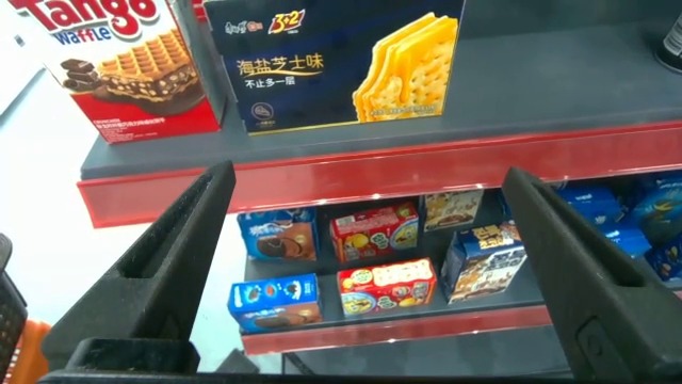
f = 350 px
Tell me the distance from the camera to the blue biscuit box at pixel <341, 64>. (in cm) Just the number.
23.0

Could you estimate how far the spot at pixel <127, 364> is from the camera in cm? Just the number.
6.4

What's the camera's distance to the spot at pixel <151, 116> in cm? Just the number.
26.0

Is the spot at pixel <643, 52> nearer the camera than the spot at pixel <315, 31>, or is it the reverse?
spot at pixel <315, 31>

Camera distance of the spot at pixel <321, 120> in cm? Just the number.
26.2

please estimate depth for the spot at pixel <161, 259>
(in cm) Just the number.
8.6

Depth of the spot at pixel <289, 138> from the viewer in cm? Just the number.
26.1

